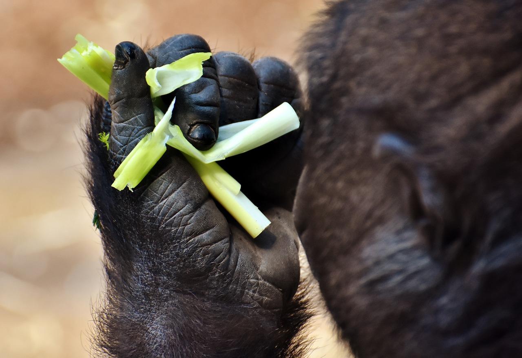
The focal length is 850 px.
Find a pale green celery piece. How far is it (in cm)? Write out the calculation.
Position in the image: (242, 136)
Edges: (171, 146), (298, 119)
Size in pixels = sqrt((298 - 171)^2 + (146 - 119)^2) = 130 px
Real size: about 9.6 cm
Depth = focal length * real size / size in pixels = 850 * 9.6 / 130 = 62.8 cm
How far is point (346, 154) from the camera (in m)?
0.54
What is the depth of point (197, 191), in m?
0.62
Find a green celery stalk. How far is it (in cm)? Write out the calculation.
Position in the image: (171, 134)
Edges: (70, 50), (268, 220)
Size in pixels = sqrt((268 - 70)^2 + (220 - 50)^2) = 261 px
Real size: about 18.8 cm
Depth = focal length * real size / size in pixels = 850 * 18.8 / 261 = 61.2 cm
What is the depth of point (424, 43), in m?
0.50
